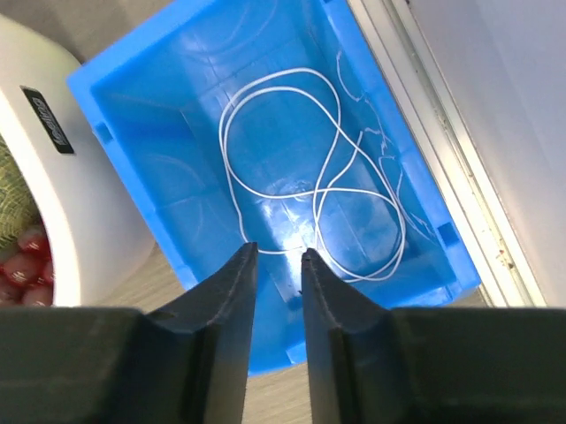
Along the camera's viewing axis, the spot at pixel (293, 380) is 33.4 centimetres out.
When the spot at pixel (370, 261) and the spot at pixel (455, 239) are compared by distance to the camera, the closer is the spot at pixel (455, 239).
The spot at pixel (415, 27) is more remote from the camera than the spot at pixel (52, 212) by 9.2 centimetres.
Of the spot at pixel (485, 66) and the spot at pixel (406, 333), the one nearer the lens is the spot at pixel (406, 333).
